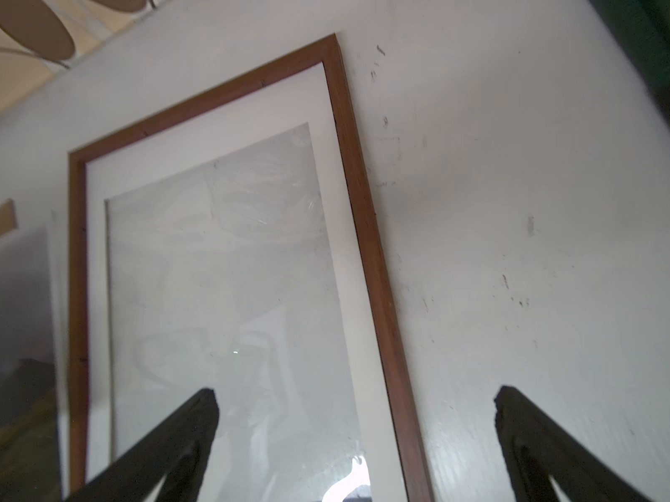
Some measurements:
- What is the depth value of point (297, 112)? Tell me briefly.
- 27.4cm from the camera.
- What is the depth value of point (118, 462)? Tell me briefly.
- 7.0cm from the camera.
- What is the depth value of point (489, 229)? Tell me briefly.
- 20.5cm from the camera.
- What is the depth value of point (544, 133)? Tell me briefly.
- 19.9cm from the camera.
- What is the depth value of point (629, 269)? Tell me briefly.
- 17.3cm from the camera.
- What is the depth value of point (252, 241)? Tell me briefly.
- 27.2cm from the camera.
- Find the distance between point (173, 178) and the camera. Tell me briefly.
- 31.4cm from the camera.
